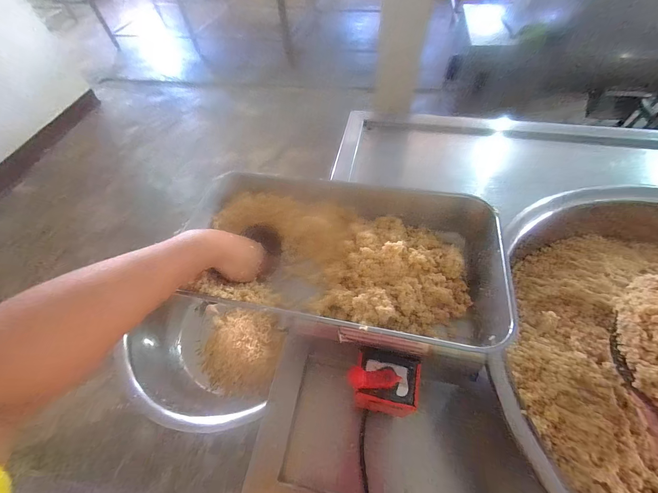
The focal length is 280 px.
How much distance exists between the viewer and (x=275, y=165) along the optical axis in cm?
202.1

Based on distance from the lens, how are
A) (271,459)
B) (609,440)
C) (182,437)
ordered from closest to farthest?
(609,440)
(271,459)
(182,437)

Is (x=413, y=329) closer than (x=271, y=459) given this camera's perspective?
Yes

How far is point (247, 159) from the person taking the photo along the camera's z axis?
2.068 metres

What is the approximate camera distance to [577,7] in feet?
5.386

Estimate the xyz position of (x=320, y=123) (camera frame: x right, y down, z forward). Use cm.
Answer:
(-7.1, -101.0, 230.6)

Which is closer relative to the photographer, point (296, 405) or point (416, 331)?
point (416, 331)

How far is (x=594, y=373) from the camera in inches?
14.24

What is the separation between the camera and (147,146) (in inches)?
83.45

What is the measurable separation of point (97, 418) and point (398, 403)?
1.453 m

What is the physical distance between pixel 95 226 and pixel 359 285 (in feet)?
7.097

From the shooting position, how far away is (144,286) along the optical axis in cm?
25.1

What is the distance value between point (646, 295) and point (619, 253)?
0.250 m

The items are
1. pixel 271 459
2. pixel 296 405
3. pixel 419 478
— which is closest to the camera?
pixel 271 459

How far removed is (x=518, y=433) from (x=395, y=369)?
5.57 inches

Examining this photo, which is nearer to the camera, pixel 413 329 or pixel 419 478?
pixel 413 329

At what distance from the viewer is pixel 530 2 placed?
1.801m

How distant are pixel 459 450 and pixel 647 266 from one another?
496 mm

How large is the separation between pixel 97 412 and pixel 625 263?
1.772 meters

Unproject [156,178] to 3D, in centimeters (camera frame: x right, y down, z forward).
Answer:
(-126.6, -50.2, 206.6)

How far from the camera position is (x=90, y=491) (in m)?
1.075

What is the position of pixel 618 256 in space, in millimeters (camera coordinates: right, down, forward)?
(498, 17, 485)

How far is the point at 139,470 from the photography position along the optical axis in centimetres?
109.9
